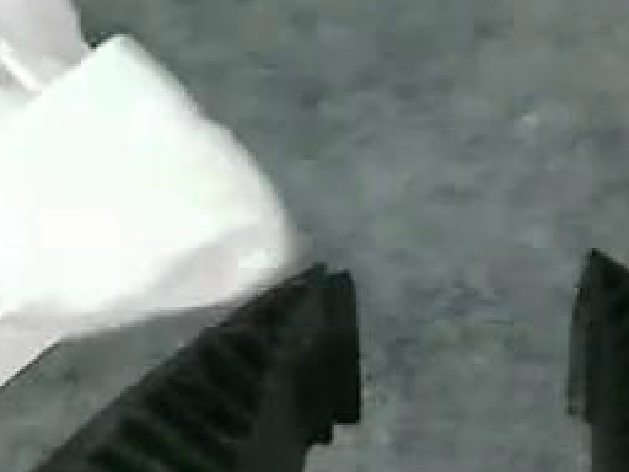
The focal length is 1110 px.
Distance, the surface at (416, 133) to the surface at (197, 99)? About 49 mm.
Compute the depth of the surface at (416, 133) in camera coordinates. About 249 mm.
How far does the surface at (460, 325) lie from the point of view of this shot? About 253 mm.
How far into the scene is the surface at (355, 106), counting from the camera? About 246 mm.
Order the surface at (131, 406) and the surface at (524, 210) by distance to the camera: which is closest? The surface at (131, 406).
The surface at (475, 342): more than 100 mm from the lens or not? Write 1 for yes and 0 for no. 1
